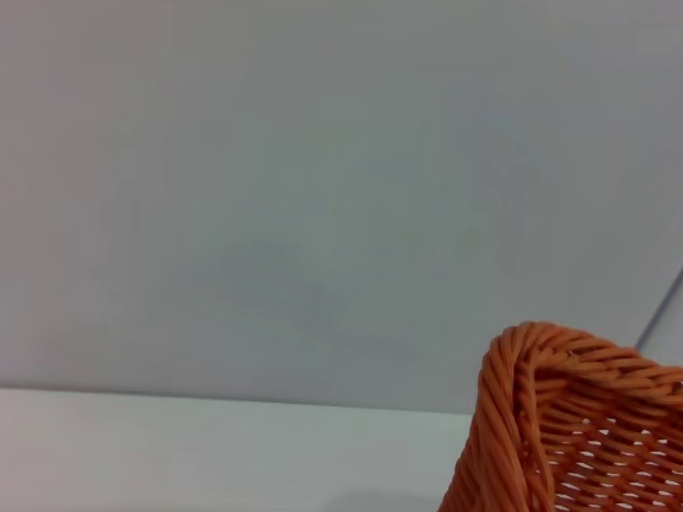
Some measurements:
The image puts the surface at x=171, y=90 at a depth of 0.30 m.
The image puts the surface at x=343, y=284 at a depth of 0.38 m.
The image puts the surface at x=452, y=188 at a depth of 0.35 m.
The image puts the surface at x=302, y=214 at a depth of 0.35 m.
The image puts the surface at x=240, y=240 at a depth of 0.35 m.
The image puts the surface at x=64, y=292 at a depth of 0.35 m.
